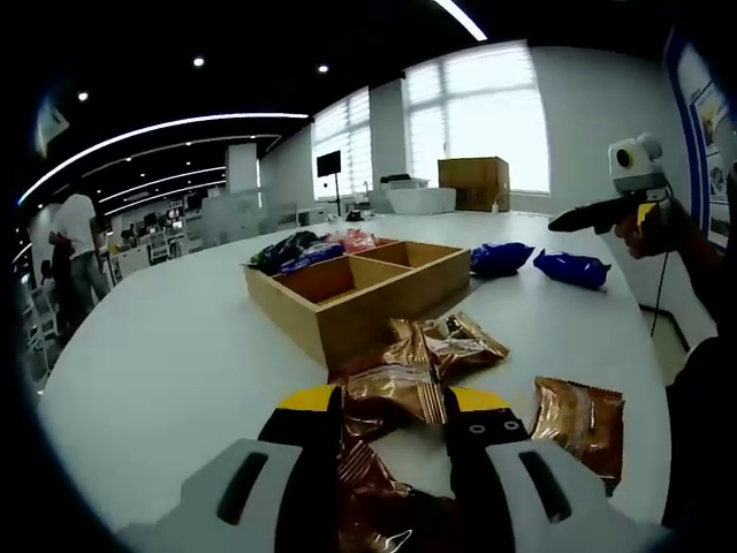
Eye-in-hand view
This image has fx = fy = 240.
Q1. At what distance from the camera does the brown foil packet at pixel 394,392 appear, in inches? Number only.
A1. 4.2

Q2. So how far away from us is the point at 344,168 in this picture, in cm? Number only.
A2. 380.9

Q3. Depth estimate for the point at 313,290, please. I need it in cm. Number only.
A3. 24.8

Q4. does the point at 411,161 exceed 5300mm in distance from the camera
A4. no

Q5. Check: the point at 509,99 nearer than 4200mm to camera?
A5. yes

